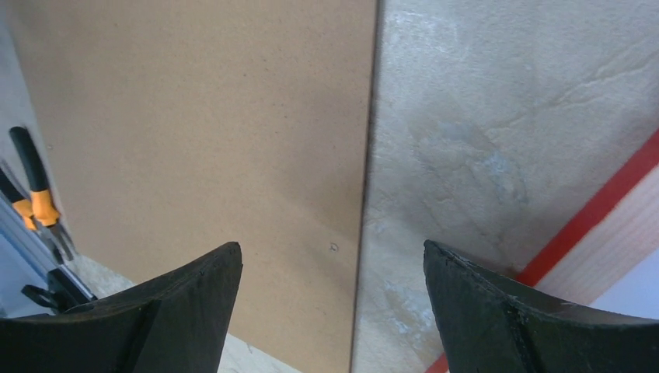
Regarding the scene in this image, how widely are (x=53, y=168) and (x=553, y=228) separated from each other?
38.4cm

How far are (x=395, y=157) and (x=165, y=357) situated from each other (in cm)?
10.8

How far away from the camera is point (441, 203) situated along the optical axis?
0.142 m

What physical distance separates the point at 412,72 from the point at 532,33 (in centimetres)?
4.1

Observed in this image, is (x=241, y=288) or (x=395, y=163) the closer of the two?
(x=395, y=163)

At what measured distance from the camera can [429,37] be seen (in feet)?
0.407

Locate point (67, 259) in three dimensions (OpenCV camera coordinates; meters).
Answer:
(-0.286, 0.072, 0.355)

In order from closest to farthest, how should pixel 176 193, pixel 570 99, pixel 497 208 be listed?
pixel 570 99 < pixel 497 208 < pixel 176 193

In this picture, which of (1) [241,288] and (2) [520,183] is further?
(1) [241,288]

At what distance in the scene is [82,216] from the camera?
30.4cm

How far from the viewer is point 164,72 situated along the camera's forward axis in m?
0.193

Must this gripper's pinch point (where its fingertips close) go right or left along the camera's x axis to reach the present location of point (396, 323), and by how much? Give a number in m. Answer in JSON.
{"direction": "right", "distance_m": 0.033}

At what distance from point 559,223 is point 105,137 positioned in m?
0.282

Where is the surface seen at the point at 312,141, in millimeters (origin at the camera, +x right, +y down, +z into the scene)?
(-11, -24, 162)

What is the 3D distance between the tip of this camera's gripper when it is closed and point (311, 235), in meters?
0.033

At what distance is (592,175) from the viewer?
0.373 feet

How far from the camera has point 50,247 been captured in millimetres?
351

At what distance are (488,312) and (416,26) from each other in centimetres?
10.1

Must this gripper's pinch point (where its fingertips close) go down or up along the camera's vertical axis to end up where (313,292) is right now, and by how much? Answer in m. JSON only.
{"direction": "down", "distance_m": 0.031}

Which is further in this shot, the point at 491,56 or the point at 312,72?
the point at 312,72

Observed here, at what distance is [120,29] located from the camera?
199 mm

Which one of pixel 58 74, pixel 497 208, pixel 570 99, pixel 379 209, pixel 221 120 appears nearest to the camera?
pixel 570 99

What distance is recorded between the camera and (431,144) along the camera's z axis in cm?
13.6

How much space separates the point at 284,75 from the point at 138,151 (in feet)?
0.440

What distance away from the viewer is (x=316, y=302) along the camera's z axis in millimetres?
192

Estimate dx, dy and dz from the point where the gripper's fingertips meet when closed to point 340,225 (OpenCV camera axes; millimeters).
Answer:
(4, -9, 19)

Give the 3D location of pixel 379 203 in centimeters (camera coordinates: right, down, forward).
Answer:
(2.0, 0.6, 15.6)
